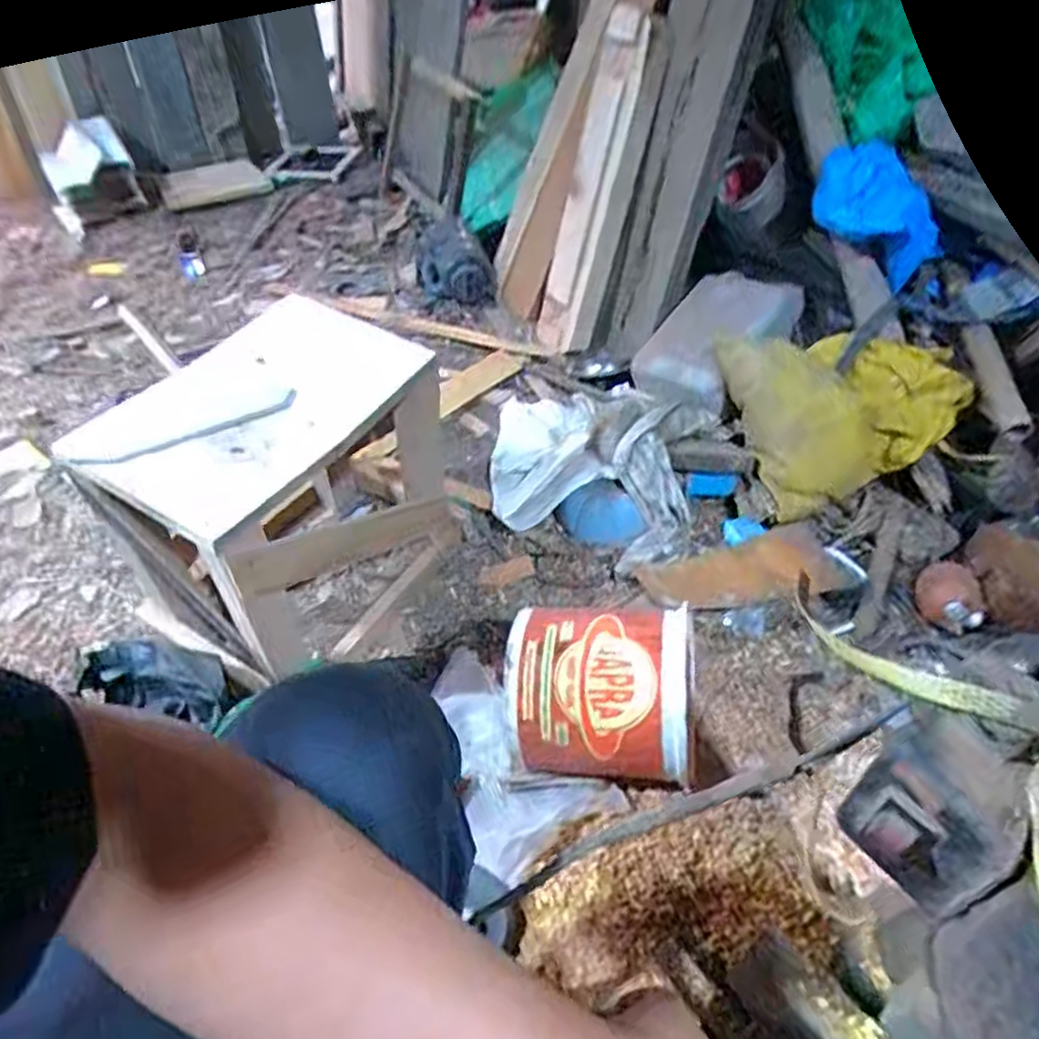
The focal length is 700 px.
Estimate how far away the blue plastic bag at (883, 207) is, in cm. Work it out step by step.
Endpoints: (830, 152), (936, 257)
True span ≈ 23.4 cm
Span in the image = sqrt((936 - 830)^2 + (257 - 152)^2) = 149 px
Depth = focal length * true span / span in the image = 700 * 23.4 / 149 = 109.9 cm
